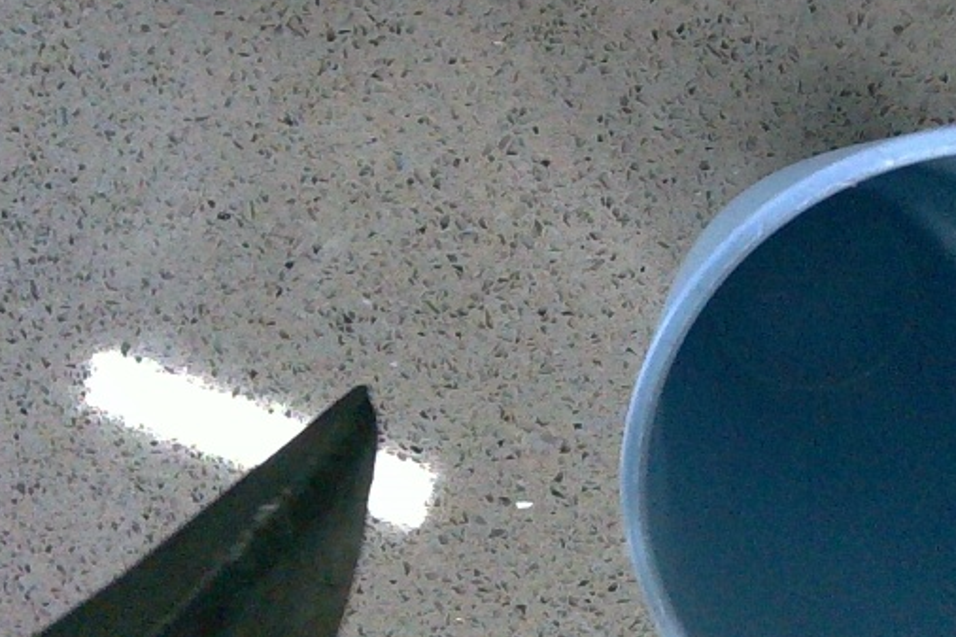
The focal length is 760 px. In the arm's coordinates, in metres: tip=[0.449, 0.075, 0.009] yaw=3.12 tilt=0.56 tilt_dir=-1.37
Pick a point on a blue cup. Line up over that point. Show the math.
Blue cup: at (888, 237)
Where the gripper would land: (658, 411)
Error right in the picture ≈ 0.051 m
Error up in the picture ≈ 0.028 m
Picture right, in the arm's axes = (cos(yaw), sin(yaw)) = (cos(3.12), sin(3.12)) = (-1.000, 0.022)
Picture up, in the arm's axes = (-sin(yaw), cos(yaw)) = (-0.022, -1.000)
Move = error right × picture right + error up × picture up = 0.051 × (-1.000, 0.022) + 0.028 × (-0.022, -1.000) = (-0.052, -0.027) m
Target = tip + move = (0.449, 0.075) + (-0.052, -0.027) = (0.397, 0.048) m
Length of the move = √((-0.052)² + (-0.027)²) = 0.059 m
Lined up already (within 0.02 m)? 0.059 ≥ 0.02, so no
